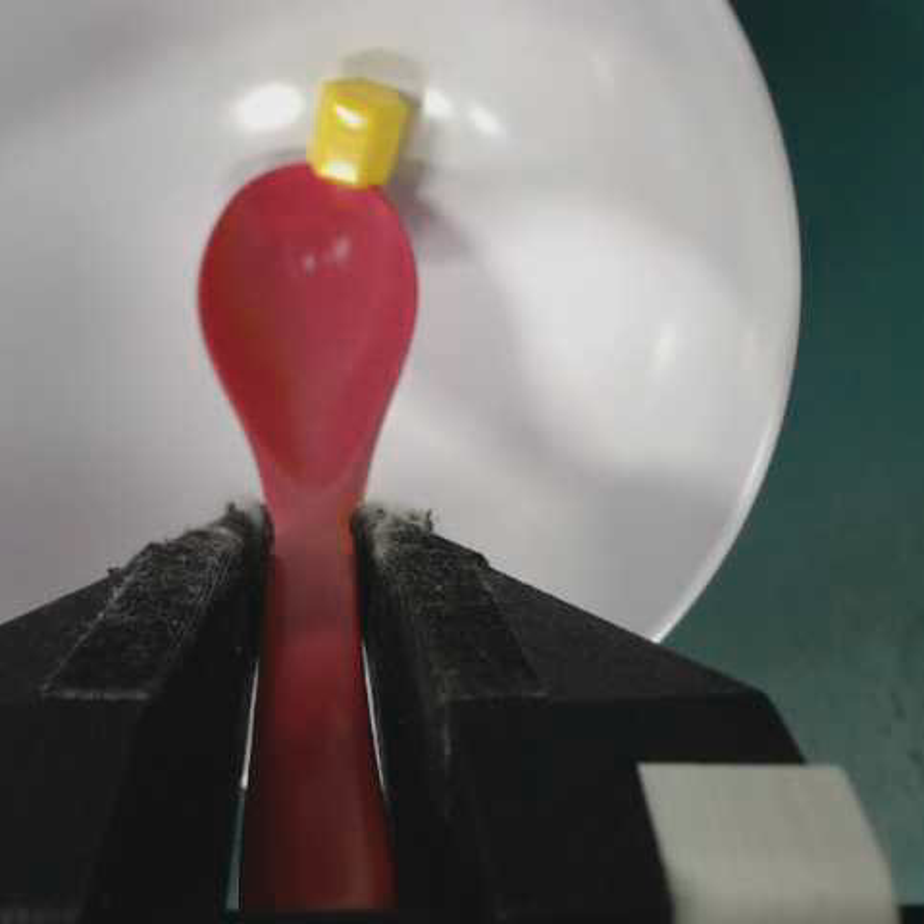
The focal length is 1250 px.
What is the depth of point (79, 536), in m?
0.23
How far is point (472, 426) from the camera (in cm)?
23.3
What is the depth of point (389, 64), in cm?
21.9
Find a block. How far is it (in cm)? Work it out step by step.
Location: (357, 133)
Endpoints: (344, 185), (376, 80)
Size in pixels = sqrt((376 - 344)^2 + (185 - 80)^2) = 110 px
Actual size: about 1.8 cm
Distance from the camera = focal length * actual size / size in pixels = 1250 * 1.8 / 110 = 20.5 cm
